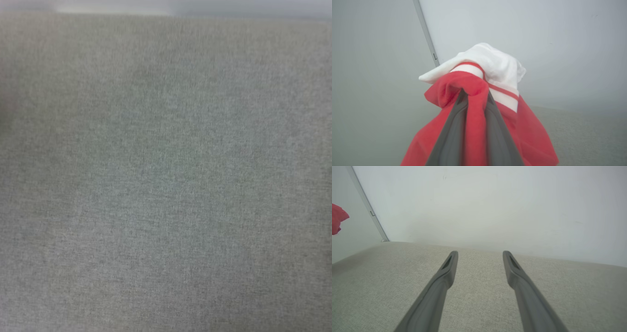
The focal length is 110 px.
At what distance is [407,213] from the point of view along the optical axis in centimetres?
68.2

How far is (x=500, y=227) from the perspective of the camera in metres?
0.527

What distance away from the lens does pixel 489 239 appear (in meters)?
0.577

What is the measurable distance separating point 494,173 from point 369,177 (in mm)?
771

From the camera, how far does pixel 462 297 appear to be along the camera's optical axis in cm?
23.3

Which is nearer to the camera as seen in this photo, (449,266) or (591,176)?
(449,266)

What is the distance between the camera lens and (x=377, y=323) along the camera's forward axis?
197 millimetres

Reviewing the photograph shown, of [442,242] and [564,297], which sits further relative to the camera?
[442,242]

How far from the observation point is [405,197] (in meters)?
0.629

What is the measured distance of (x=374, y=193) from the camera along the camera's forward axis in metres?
0.697

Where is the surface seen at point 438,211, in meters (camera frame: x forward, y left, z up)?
(0.603, 0.219, 0.194)

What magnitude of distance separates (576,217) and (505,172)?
1.036 feet

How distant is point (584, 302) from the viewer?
0.207 m

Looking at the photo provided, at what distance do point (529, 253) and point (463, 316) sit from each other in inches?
17.68

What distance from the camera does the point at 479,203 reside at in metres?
0.507

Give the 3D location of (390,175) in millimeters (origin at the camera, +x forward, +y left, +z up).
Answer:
(592, 491, 398)

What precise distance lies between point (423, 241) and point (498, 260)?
0.599 meters

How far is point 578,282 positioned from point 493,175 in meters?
0.444

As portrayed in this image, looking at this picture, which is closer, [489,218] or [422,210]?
[489,218]

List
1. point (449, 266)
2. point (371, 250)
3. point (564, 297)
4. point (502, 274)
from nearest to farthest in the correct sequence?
point (449, 266)
point (564, 297)
point (502, 274)
point (371, 250)

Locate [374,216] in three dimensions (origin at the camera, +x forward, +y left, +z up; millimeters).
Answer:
(793, 763, 233)

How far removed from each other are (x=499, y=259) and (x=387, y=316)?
0.979ft

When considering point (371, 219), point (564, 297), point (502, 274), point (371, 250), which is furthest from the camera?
point (371, 219)
